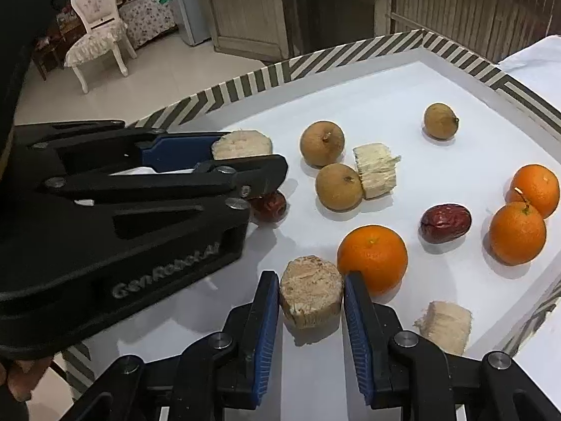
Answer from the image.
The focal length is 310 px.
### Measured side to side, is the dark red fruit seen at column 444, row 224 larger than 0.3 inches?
yep

